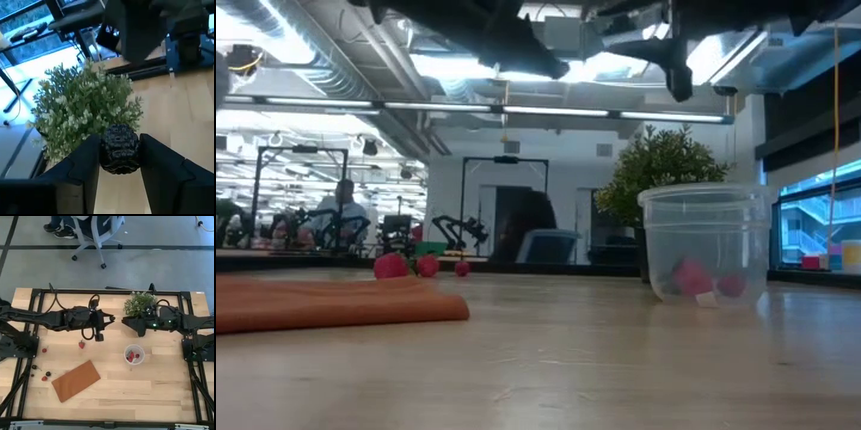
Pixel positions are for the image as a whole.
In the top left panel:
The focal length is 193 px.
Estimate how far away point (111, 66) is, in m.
0.67
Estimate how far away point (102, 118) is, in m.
0.26
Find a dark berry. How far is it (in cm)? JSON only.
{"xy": [119, 156], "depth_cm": 9.3}
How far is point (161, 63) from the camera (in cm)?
56.7
